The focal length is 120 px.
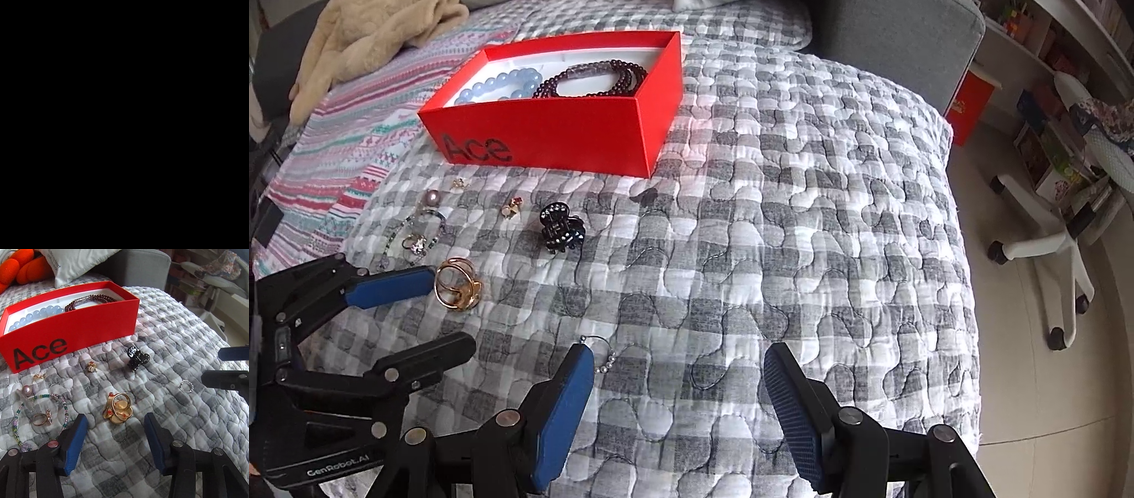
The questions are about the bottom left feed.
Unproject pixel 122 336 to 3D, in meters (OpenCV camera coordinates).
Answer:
(-0.003, -0.053, 0.200)

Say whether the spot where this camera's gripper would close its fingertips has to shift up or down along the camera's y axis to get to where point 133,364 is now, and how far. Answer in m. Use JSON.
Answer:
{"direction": "up", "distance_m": 0.049}

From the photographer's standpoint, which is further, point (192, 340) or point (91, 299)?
point (192, 340)

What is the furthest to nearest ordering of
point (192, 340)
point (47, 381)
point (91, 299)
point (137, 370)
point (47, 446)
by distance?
point (192, 340) → point (91, 299) → point (137, 370) → point (47, 381) → point (47, 446)

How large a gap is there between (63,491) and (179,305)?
0.41 m

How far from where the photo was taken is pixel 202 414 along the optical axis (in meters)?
0.13

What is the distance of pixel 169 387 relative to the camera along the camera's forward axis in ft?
0.50

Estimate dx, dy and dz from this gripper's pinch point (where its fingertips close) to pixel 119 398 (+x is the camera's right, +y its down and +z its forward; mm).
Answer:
(2, -15, 10)

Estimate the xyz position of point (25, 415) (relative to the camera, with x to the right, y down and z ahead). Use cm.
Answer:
(-9.9, 4.1, 11.1)

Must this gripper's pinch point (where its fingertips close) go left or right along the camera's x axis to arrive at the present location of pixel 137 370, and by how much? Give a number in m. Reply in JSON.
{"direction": "right", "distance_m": 0.022}

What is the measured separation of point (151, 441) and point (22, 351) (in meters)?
0.16

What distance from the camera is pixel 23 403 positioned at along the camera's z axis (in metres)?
0.12

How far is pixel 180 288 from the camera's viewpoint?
119.4 centimetres

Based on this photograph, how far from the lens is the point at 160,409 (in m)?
0.14

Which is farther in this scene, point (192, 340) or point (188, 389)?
point (192, 340)

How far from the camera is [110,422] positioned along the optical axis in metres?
0.12

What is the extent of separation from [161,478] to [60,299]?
260mm

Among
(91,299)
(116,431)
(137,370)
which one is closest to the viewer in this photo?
(116,431)

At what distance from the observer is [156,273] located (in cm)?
40.0

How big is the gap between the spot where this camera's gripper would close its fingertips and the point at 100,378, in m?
0.04

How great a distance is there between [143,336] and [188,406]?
4.76 inches

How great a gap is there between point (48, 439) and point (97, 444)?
0.04 m

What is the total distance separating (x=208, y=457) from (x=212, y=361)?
0.575 feet

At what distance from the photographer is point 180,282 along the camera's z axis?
3.783 ft

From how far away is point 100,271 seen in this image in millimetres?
470

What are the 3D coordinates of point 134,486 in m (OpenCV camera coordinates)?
(0.009, 0.090, 0.087)

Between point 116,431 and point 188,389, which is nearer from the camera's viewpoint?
point 116,431
